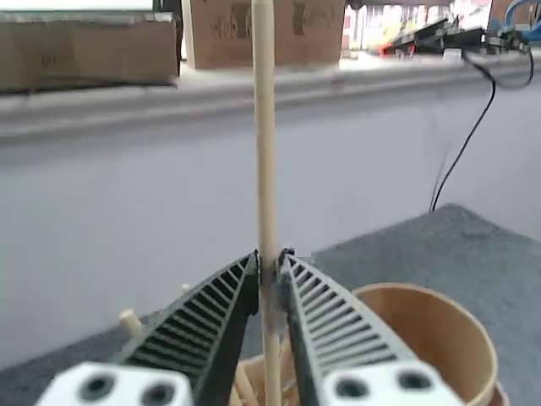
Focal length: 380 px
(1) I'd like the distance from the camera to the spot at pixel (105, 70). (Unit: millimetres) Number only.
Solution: 311
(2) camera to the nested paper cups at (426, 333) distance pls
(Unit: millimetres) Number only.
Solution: 207
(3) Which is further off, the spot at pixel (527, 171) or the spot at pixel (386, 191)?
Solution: spot at pixel (527, 171)
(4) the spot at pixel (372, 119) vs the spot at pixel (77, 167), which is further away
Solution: spot at pixel (372, 119)
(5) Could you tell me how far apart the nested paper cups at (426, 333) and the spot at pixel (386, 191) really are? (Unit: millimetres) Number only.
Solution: 418
